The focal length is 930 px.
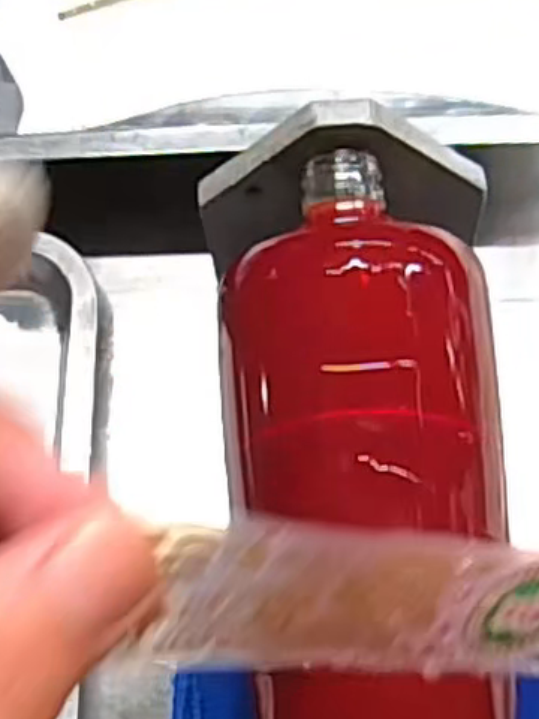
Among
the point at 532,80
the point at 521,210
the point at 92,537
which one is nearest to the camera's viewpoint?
the point at 92,537

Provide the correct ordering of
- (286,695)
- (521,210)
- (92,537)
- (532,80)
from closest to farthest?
1. (92,537)
2. (286,695)
3. (532,80)
4. (521,210)

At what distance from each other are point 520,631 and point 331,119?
168 mm

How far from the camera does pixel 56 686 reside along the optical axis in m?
0.12

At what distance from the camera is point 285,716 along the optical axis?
0.858ft

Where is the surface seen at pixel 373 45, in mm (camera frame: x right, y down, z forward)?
(44, -132, 396)

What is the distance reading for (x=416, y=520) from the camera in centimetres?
25.5

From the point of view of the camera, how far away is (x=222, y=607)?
0.477 ft

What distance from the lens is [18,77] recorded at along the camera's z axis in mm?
399

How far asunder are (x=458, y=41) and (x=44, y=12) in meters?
0.18

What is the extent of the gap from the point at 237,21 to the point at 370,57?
60 mm

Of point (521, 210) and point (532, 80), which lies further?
point (521, 210)

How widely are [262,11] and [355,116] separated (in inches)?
5.81

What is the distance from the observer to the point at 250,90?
39.6 centimetres

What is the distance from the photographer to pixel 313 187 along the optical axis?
0.30 m

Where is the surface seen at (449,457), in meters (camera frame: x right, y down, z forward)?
(0.052, 0.028, 0.263)

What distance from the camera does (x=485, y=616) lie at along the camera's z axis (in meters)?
0.17

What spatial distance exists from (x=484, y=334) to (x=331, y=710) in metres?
0.12

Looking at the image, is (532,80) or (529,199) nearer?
(532,80)

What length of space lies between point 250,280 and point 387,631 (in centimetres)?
13.5

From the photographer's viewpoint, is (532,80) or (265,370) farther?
(532,80)

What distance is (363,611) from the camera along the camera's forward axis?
0.520 ft

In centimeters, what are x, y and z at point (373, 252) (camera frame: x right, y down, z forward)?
(3.1, -3.2, 27.8)
